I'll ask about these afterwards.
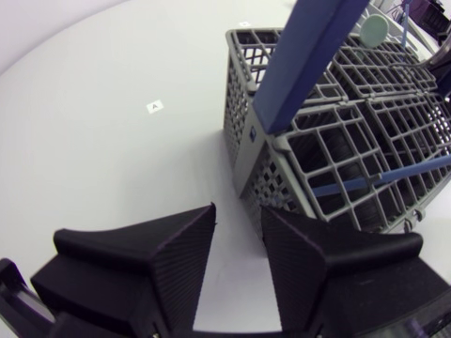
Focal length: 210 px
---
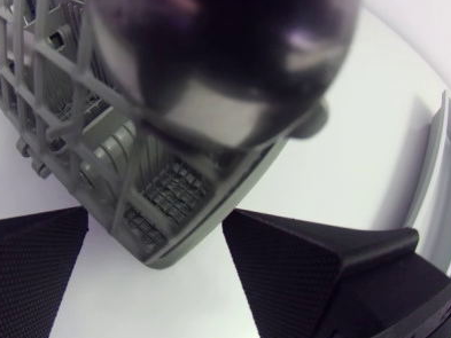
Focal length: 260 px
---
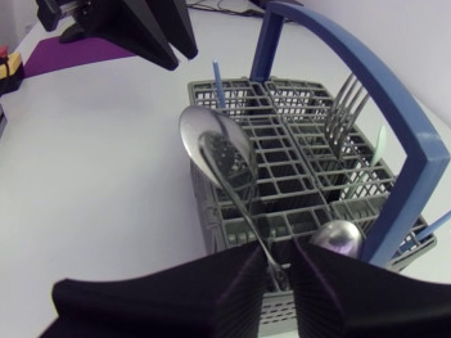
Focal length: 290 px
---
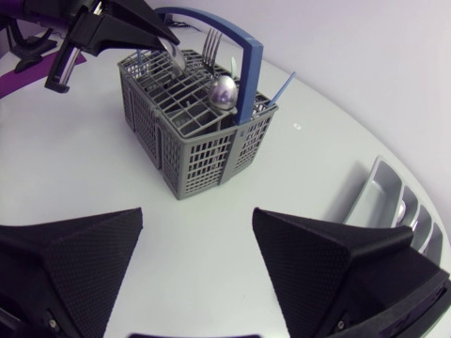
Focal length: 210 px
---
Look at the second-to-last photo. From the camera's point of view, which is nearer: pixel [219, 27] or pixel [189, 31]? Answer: pixel [189, 31]
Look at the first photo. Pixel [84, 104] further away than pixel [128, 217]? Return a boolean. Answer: true
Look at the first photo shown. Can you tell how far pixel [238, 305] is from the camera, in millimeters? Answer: 163 millimetres
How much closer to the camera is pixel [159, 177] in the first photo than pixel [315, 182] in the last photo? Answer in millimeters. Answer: 165 millimetres
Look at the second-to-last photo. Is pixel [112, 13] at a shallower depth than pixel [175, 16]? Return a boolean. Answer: true
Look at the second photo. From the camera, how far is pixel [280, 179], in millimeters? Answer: 228 millimetres
